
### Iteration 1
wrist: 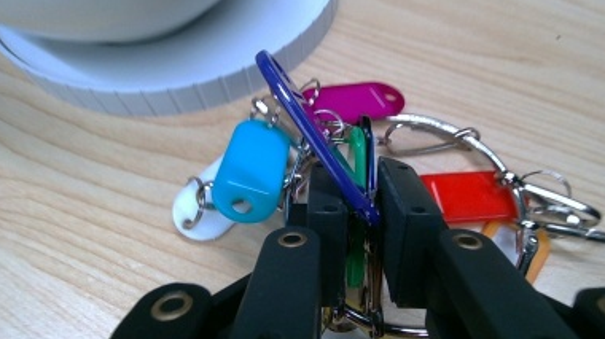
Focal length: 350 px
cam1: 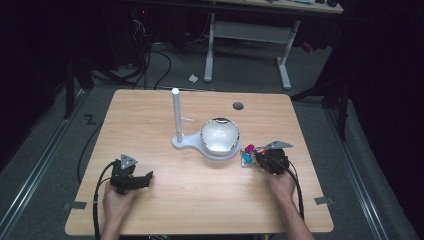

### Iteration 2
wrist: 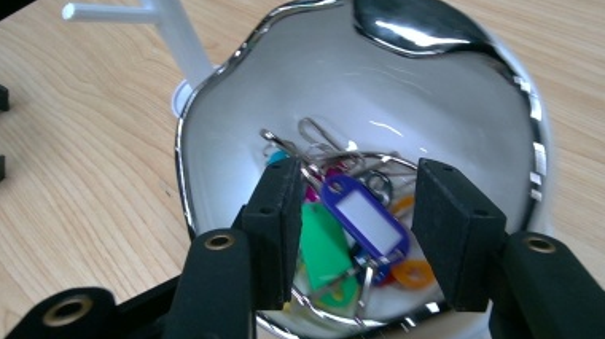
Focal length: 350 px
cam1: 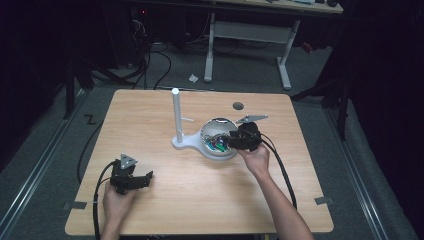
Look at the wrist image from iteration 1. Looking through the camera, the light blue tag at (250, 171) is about 9.5cm away.
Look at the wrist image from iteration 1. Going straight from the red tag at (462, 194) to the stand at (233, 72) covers 10.0cm.
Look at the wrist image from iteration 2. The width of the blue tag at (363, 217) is 1.8cm.
